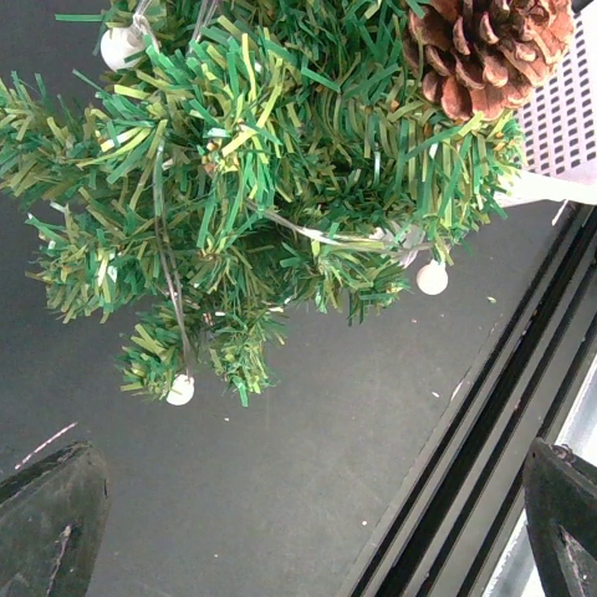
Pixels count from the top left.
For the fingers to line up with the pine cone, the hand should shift 4.1 centimetres to the right.
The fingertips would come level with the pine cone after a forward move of 6.1 centimetres.
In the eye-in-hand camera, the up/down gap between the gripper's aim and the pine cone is 7.5 centimetres up.
